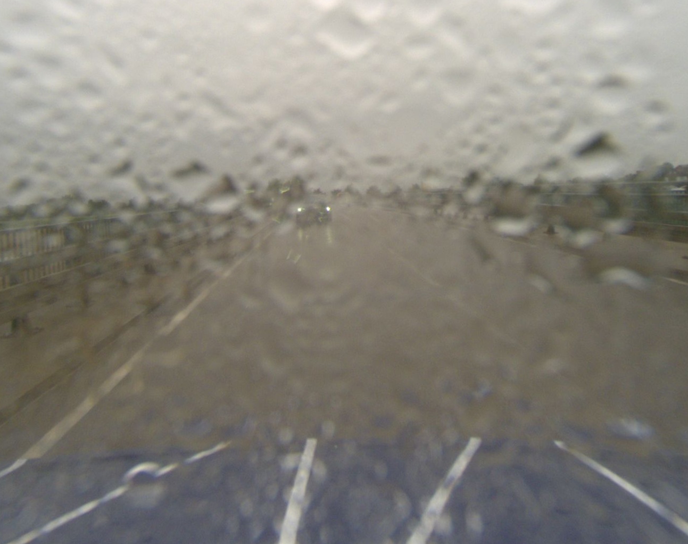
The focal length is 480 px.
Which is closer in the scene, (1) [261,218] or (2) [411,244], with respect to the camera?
(2) [411,244]

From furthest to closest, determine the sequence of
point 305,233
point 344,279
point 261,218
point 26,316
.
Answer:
point 261,218, point 305,233, point 344,279, point 26,316

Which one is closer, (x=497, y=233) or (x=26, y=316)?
(x=26, y=316)

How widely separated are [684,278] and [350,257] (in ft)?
20.9

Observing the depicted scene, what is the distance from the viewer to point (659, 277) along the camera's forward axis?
874cm

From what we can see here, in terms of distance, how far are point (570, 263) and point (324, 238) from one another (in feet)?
26.5

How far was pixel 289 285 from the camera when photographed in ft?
29.1

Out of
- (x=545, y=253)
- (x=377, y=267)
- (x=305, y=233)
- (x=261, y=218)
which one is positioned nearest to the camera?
(x=377, y=267)

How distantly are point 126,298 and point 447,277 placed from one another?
5.52m

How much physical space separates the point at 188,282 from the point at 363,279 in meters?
3.21

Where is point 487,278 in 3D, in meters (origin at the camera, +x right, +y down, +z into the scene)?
(2.49, 0.09, 8.85)

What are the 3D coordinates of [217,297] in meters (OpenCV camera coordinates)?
(-2.06, 0.41, 7.85)

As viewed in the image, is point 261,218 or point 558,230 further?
point 261,218

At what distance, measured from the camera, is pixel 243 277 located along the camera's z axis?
31.5 ft

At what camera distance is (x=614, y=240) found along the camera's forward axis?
12662 mm

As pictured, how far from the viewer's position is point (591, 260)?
10657mm

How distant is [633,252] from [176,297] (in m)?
9.40

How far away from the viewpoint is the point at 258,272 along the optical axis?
1014 cm

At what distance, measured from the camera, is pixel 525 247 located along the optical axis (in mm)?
12924

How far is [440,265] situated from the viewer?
417 inches

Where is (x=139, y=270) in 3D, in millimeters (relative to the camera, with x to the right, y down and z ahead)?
(-3299, -22, 7633)

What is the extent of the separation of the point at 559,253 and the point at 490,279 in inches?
161

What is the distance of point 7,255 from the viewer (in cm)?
609
